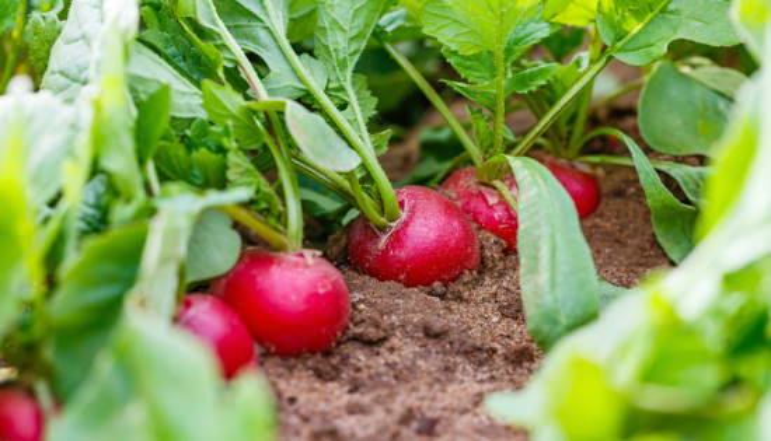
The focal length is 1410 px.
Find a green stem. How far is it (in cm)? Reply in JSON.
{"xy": [275, 150], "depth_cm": 38.0}
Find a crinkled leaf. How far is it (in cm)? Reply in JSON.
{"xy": [551, 256], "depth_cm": 35.0}
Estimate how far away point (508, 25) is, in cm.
40.3
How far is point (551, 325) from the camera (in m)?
0.345
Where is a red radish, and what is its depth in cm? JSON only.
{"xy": [288, 300], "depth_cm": 35.6}
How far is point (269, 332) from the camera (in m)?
0.356
